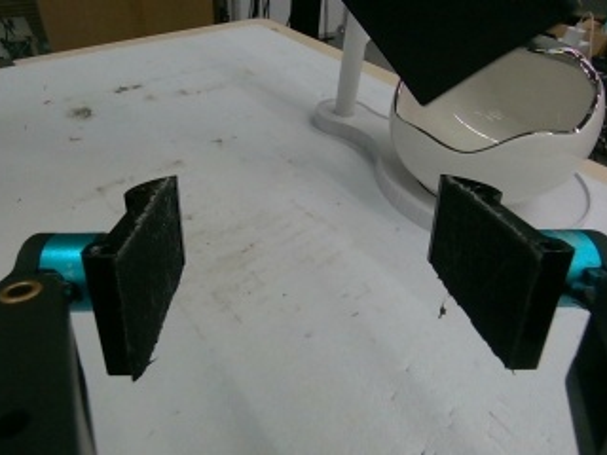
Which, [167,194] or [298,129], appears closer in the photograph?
[167,194]

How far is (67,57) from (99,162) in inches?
11.15

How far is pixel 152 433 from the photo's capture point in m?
0.187

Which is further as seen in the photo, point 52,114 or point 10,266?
point 52,114

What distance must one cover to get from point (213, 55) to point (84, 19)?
146.8 cm

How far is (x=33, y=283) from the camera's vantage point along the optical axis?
69 millimetres

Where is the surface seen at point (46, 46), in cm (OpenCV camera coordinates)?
(-120.4, -85.0, 183.5)

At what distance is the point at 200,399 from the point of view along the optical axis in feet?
0.660

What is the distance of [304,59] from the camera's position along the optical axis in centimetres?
56.8

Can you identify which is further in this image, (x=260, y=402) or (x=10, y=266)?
(x=10, y=266)

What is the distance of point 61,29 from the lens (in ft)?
5.315

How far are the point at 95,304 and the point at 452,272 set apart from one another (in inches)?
3.22

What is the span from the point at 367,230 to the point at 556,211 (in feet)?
0.470

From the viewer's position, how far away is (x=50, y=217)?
292mm

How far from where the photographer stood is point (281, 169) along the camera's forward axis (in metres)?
0.359

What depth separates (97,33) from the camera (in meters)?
1.680

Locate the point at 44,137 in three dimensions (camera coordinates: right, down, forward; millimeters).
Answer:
(-247, -86, 375)
